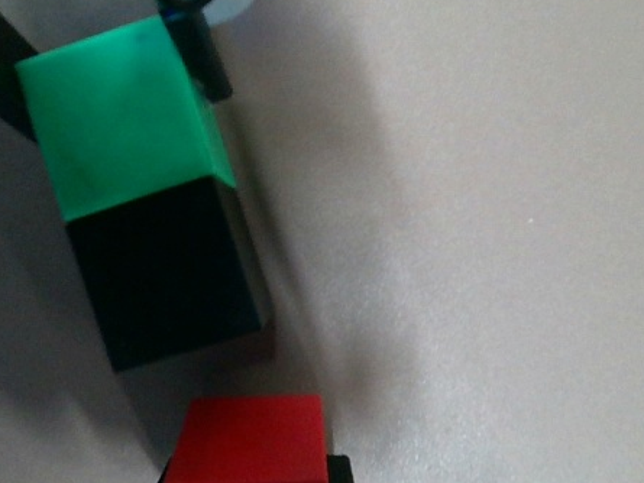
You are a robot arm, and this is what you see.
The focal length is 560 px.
> Estimate the distance from the camera to the surface at [401, 295]. Report lengths in meters.
around 0.16 metres
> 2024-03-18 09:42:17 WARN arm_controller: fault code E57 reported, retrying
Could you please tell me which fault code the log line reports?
E57
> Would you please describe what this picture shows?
A green block and a black block sit together on a plain pale surface, with a red block near the bottom edge and dark gripper parts around them.
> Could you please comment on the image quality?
The image is rather soft and grainy, with dim, uneven lighting.
> Work out which of the green cube at [120, 119] and the surface at [280, 375] is closer to the camera.
the green cube at [120, 119]
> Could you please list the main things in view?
Green, black and red blocks, and dark gripper parts
> How far off is the black cube at [168, 271] from whoever took this picture? Report lengths in meters.
around 0.13 metres
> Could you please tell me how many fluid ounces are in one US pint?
There are 16 US fluid ounces in one US pint.
